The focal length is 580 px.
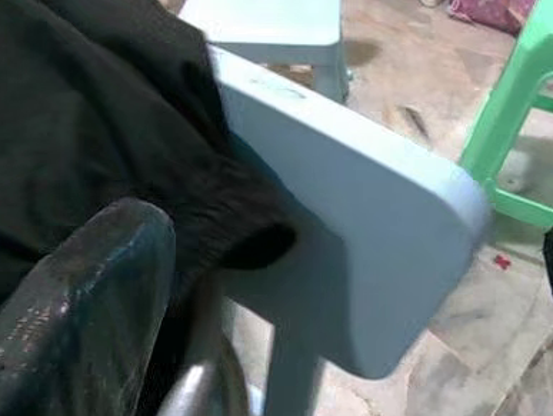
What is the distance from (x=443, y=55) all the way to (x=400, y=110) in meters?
0.254

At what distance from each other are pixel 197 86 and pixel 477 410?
2.387 ft

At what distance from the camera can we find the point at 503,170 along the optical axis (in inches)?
45.50

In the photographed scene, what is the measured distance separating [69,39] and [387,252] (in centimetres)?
20.6

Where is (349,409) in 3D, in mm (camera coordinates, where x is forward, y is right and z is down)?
(851, 109, 298)

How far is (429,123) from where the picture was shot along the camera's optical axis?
1.242 metres

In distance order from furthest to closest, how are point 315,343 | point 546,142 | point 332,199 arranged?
point 546,142
point 315,343
point 332,199

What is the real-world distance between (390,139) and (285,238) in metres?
0.075

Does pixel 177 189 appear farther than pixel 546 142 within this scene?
No

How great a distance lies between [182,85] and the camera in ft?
1.036

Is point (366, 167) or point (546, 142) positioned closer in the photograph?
point (366, 167)

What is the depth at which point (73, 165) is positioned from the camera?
0.875 feet

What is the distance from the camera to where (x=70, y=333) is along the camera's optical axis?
67 mm

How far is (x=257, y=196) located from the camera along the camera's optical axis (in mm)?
298

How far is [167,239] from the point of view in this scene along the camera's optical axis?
0.329ft

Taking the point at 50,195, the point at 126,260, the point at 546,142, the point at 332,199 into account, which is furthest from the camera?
the point at 546,142

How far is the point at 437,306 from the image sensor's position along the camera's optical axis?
12.35 inches

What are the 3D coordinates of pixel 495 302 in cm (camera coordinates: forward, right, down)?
(95.3, 36.9, 16.0)

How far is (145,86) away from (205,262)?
0.105 meters

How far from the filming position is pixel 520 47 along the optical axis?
2.646 feet

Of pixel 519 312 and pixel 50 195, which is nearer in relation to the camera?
pixel 50 195

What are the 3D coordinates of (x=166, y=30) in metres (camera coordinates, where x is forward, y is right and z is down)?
(0.337, -0.063, -0.102)

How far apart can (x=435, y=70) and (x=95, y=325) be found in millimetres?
1395
